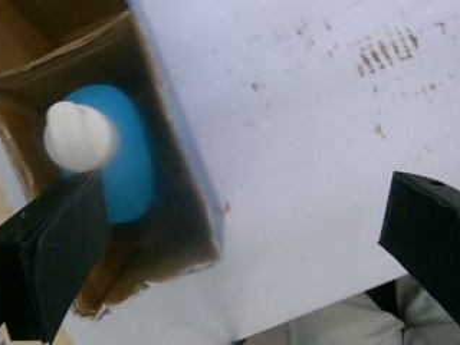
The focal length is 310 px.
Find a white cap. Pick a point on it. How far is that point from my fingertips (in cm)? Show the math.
Where the fingertips would meet: pixel (243, 190), depth ≈ 11.2 cm
White cap: pixel (98, 151), depth ≈ 15.1 cm
Ahead = object depth - fingertip depth = 15.1 - 11.2 = 3.9 cm
Right of the fingertips ≈ -6.6 cm
Down from the fingertips ≈ -1.7 cm
Total distance = √(ahead² + right² + down²) = √(3.9² + (-6.6)² + (-1.7)²) = 7.9 cm
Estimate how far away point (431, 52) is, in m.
0.34
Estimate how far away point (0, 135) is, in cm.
18.0
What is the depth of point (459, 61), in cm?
33.7
